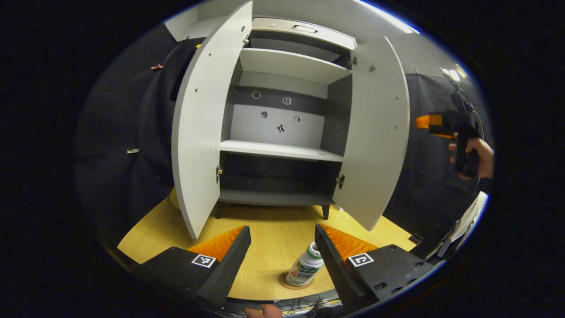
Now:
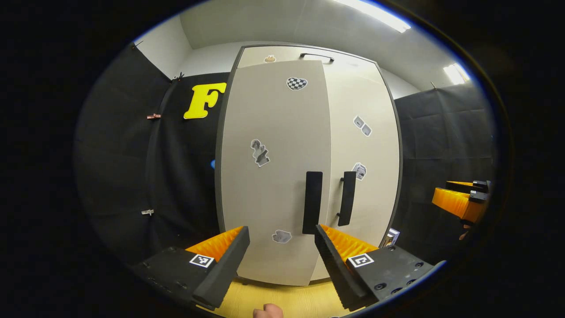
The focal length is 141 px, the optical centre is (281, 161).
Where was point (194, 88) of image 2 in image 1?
[197, 46]
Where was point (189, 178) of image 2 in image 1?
hidden
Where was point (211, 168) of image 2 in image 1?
hidden
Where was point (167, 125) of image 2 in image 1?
[166, 74]
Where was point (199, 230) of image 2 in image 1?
hidden
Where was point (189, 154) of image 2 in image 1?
hidden
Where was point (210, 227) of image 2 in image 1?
hidden
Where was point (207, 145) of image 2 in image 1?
hidden
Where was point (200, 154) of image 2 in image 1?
hidden
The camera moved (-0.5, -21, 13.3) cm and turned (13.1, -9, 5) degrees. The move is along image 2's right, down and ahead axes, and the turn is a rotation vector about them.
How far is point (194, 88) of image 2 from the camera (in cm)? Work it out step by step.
In image 1: (197, 46)
Lens distortion: too large to triangulate
Depth by eye ≈ 75.3 cm
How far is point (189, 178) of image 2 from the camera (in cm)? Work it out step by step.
In image 1: hidden, so can't triangulate
Depth by eye ≈ 74.7 cm
